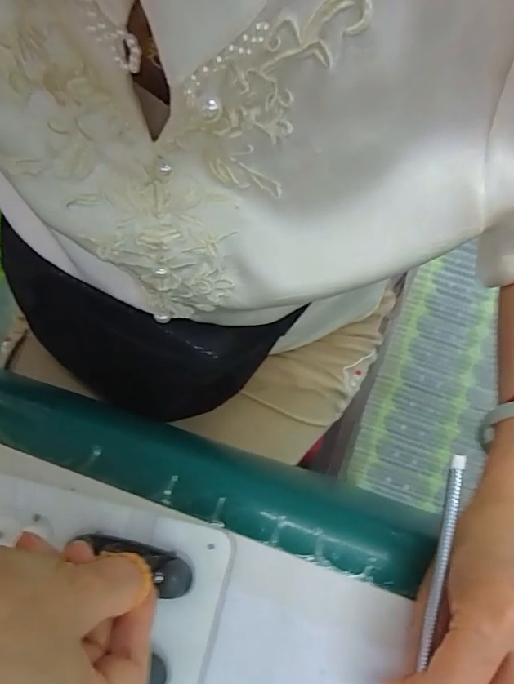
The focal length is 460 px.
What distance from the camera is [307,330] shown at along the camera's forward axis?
0.412 meters

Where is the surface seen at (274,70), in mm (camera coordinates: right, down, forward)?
(7, -105, 215)

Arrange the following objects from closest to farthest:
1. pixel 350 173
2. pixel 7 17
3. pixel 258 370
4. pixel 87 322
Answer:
1. pixel 7 17
2. pixel 350 173
3. pixel 87 322
4. pixel 258 370

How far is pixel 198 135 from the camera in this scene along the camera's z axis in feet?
0.781

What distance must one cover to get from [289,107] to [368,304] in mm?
240

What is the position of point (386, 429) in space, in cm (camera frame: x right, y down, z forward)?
(14.3, 10.5, 50.8)

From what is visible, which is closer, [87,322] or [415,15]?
[415,15]

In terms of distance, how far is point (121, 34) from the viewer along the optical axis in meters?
0.188

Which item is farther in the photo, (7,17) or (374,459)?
(374,459)

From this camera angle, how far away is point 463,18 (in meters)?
0.209

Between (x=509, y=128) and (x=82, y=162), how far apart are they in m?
0.199

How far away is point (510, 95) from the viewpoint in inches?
9.39

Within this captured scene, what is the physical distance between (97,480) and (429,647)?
0.611 feet

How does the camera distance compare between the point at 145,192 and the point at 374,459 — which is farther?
the point at 374,459

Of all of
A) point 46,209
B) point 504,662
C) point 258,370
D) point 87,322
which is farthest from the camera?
point 258,370

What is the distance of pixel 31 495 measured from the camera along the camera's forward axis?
0.225m

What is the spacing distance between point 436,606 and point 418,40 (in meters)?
0.235

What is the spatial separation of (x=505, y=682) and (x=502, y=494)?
0.274 feet

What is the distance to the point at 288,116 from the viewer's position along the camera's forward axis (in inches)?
9.11

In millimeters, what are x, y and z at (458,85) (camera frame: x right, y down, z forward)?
(87, -105, 231)

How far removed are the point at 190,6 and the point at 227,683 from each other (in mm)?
277

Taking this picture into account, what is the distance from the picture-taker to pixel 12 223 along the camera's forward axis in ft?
1.054

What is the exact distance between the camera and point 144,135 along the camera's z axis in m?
0.243
